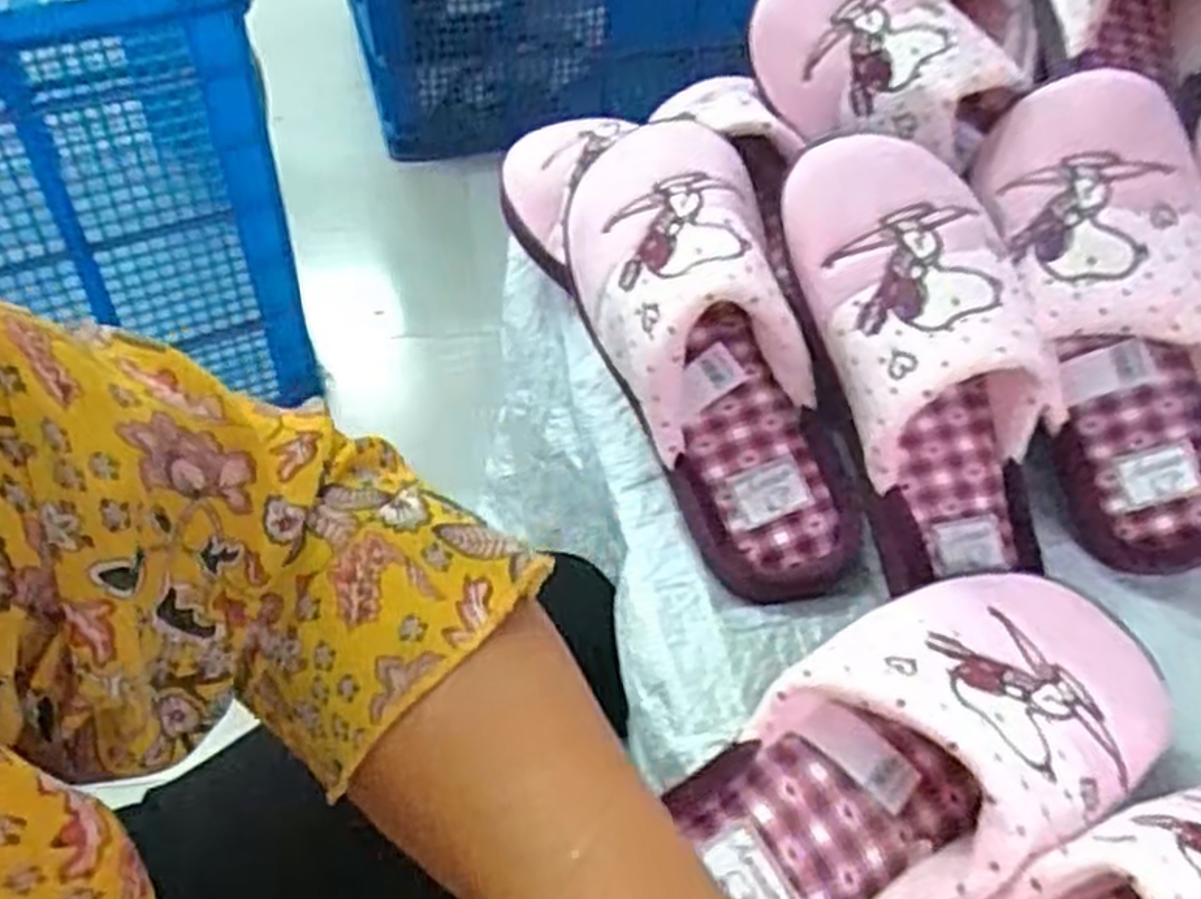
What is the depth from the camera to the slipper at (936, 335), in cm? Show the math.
Opposite edges: (866, 134), (1000, 571)
Physical span parallel to the image plane ≈ 20.5 cm
Span in the image = √((1000 − 866)² + (571 − 134)²) = 457 px
Focal length ≈ 1010 px
Depth = focal length × physical span / span in the image = 1010 × 20.5 / 457 = 45.3 cm
